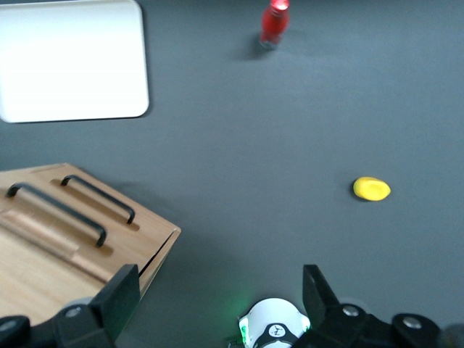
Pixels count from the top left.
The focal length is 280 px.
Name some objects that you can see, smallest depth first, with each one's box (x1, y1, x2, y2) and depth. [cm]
1. wooden box: [0, 164, 181, 325]; 40.9 cm
2. red bottle: [260, 0, 289, 48]; 49.3 cm
3. yellow lemon: [353, 177, 391, 201]; 65.3 cm
4. white tray: [0, 0, 149, 123]; 66.8 cm

